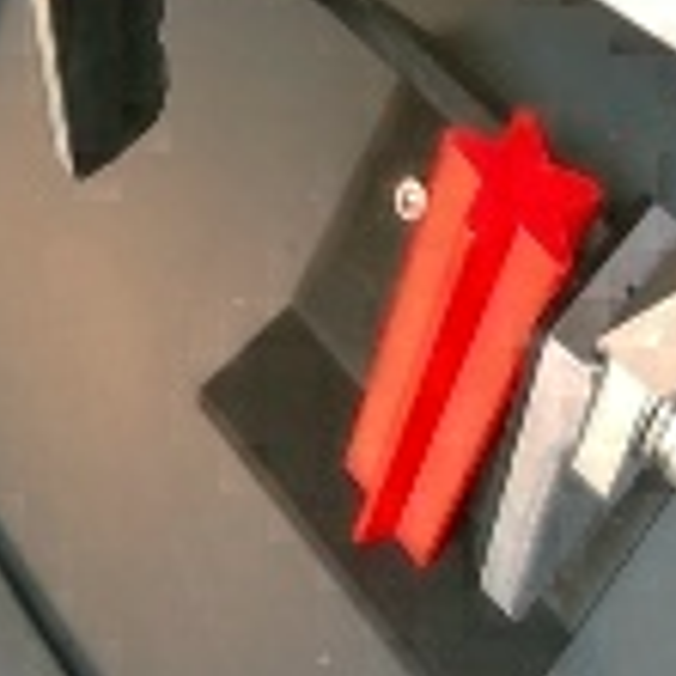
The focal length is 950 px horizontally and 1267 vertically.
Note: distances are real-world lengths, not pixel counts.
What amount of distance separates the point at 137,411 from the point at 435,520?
139mm

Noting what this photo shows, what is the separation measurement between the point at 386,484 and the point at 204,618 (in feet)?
0.36

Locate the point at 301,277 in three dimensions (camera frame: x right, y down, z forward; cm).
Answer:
(-1.3, -1.5, 32.4)

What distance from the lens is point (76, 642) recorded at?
1.219ft

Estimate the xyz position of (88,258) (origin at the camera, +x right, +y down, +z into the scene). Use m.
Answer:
(-0.096, -0.023, 0.364)

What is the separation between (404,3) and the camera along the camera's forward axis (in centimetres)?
30.7

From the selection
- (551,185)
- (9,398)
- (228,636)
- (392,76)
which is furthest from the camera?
(9,398)

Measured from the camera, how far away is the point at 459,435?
0.799 feet

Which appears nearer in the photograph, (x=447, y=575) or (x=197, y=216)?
(x=447, y=575)

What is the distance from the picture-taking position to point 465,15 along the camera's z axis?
299 millimetres

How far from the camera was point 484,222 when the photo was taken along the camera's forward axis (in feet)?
0.68

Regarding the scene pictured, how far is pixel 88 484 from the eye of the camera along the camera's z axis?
14.45 inches

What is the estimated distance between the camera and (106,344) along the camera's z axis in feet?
1.19

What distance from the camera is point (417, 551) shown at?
0.898ft

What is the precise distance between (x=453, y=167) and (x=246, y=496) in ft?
0.49

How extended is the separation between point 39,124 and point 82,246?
0.137ft

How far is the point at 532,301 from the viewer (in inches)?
8.29

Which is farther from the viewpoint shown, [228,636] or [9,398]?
[9,398]

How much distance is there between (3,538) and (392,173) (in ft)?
0.68

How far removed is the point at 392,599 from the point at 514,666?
0.122 feet

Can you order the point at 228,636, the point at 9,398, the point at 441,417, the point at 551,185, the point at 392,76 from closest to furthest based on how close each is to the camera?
the point at 551,185 < the point at 441,417 < the point at 392,76 < the point at 228,636 < the point at 9,398

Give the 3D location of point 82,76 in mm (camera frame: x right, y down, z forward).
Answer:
(-41, -32, 155)
